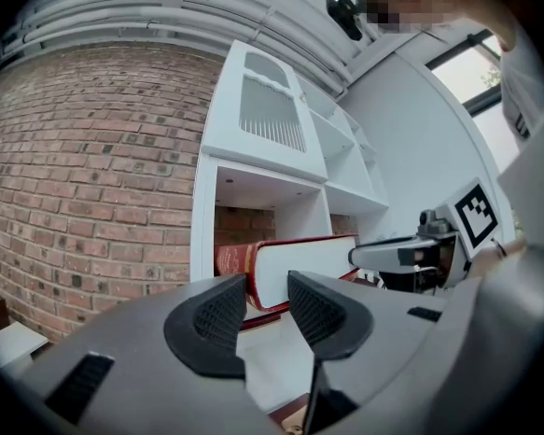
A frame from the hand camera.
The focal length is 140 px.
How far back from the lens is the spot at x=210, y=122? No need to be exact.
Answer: ~0.20 metres.
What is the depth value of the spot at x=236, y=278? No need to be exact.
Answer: ~0.10 metres.
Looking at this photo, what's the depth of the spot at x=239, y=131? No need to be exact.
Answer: ~0.22 metres.
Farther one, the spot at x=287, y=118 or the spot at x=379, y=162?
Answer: The spot at x=379, y=162.
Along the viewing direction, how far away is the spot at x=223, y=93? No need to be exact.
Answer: ~0.22 metres.
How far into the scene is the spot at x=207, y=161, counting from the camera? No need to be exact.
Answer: ~0.20 metres.
